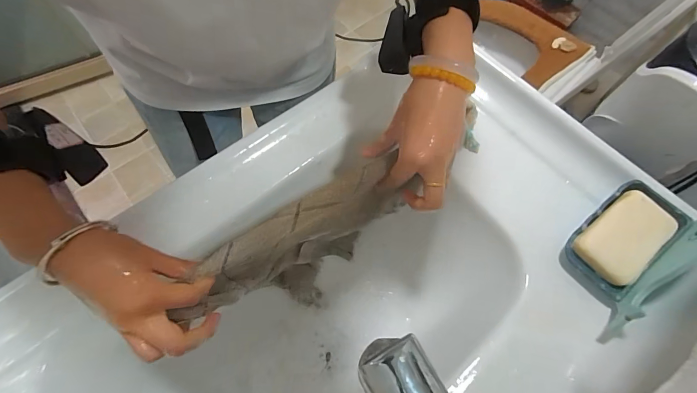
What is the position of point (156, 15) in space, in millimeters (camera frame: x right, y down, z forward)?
(-153, -144, 268)

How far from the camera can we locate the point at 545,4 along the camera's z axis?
1.412 m

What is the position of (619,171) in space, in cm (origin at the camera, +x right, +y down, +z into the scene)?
(31.8, -3.0, 39.5)

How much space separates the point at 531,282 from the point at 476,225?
0.088 metres

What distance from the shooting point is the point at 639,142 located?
444mm

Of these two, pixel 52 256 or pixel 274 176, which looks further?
pixel 274 176

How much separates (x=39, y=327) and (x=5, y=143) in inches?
7.73

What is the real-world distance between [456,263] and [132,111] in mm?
1638

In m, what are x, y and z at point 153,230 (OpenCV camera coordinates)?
(-0.207, 0.036, 0.357)

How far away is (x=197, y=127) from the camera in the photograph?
1.782 feet

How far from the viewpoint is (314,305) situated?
463 millimetres

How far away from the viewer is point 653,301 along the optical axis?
33.4cm

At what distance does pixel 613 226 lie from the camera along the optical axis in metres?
0.364

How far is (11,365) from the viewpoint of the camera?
324mm

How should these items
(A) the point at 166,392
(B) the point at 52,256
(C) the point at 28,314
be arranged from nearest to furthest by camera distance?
(B) the point at 52,256
(C) the point at 28,314
(A) the point at 166,392

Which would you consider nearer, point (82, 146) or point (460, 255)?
point (82, 146)

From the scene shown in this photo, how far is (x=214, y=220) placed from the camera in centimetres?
39.1

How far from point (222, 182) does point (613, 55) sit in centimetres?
114.9

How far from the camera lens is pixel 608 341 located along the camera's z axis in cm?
33.2

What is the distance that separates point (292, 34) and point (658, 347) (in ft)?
1.511

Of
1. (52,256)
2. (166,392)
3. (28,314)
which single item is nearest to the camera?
(52,256)

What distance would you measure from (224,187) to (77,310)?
0.666 ft

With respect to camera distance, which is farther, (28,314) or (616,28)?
(616,28)
